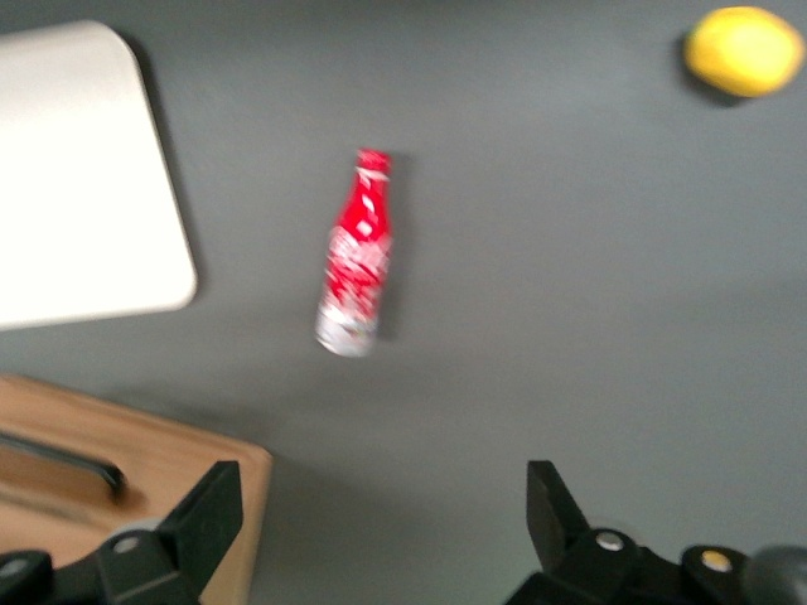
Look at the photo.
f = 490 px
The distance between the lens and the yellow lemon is 0.363 m.
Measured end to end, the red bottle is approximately 0.191 m.
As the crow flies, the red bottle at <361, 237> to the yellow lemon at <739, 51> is 0.326 m.
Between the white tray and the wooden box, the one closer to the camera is the wooden box.
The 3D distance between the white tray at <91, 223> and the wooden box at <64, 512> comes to 0.275 m.
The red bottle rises 0.051 m from the table.
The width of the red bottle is 0.052 m.
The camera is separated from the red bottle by 0.424 m.
